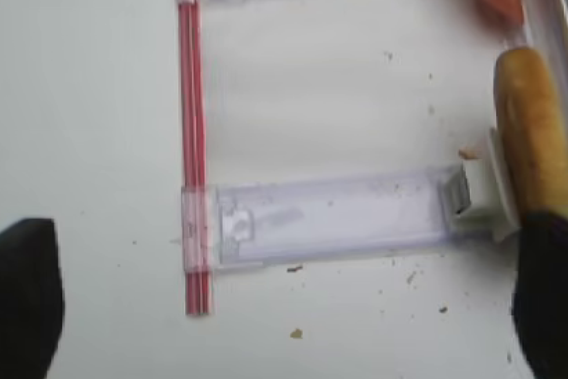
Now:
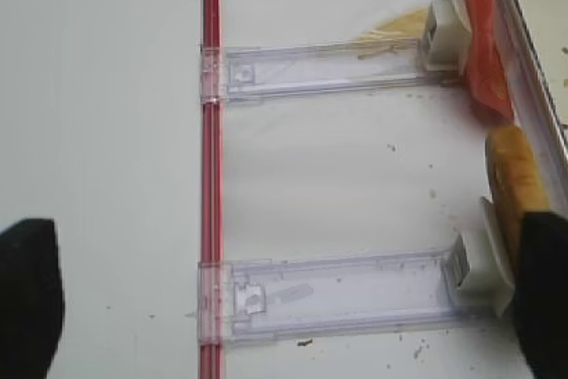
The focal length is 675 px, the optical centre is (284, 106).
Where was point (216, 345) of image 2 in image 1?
[203, 273]
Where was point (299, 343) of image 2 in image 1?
[288, 269]
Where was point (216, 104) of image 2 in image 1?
[194, 4]
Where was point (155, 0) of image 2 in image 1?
out of view
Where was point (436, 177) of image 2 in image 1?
[436, 89]
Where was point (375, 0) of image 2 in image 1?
out of view
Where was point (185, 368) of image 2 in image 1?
[172, 297]
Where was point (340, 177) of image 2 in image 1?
[332, 90]
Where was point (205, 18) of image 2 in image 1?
out of view
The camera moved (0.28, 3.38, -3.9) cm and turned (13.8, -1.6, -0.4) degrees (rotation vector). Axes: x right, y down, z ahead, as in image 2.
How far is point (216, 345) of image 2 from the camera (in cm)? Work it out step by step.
Match in image 1: (203, 273)
Lens distortion: small
Without the rotation = (203, 273) rotated by (-13.8, 1.6, 0.4) degrees = (213, 459)
Shift in y = 459 − 345 = 114 px
Pixels from centre = 459 − 106 = 353 px
Depth = (focal length × move down − pixels from centre × move ahead) / shift = (675 × 3.38 − 353 × (-3.9)) / 114 = (2281.5 − (-1376.7)) / 114 = 3658.2 / 114 = 32.1 cm
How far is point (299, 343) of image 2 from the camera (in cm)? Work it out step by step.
Match in image 1: (288, 269)
Lens distortion: small
Without the rotation = (288, 269) rotated by (-13.8, 1.6, 0.4) degrees = (306, 456)
Shift in y = 456 − 343 = 113 px
Pixels from centre = 456 − 106 = 350 px
Depth = (focal length × move down − pixels from centre × move ahead) / shift = (675 × 3.38 − 350 × (-3.9)) / 113 = (2281.5 − (-1365)) / 113 = 3646.5 / 113 = 32.3 cm
